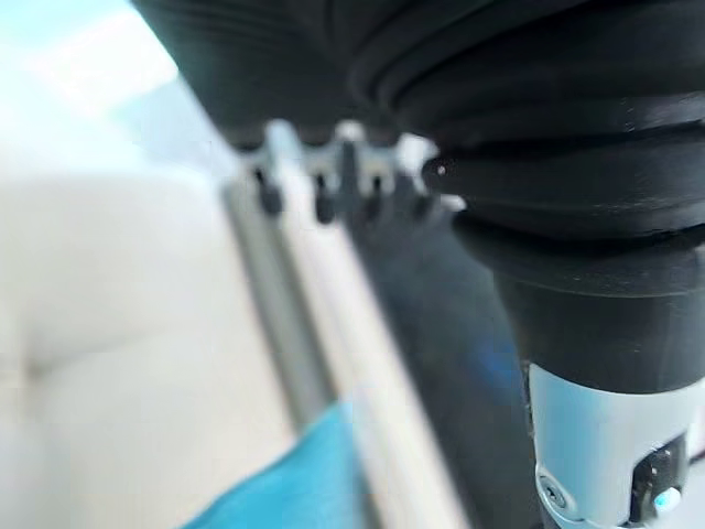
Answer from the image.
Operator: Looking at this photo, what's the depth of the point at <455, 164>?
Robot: In this image, the depth of the point at <455, 164> is roughly 0.068 m.
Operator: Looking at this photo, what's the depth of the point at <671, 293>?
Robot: In this image, the depth of the point at <671, 293> is roughly 0.063 m.
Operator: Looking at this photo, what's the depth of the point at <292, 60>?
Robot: In this image, the depth of the point at <292, 60> is roughly 0.069 m.
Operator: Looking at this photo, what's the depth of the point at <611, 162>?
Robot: In this image, the depth of the point at <611, 162> is roughly 0.053 m.
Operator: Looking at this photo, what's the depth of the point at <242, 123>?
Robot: In this image, the depth of the point at <242, 123> is roughly 0.084 m.
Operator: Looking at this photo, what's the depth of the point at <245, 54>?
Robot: In this image, the depth of the point at <245, 54> is roughly 0.068 m.
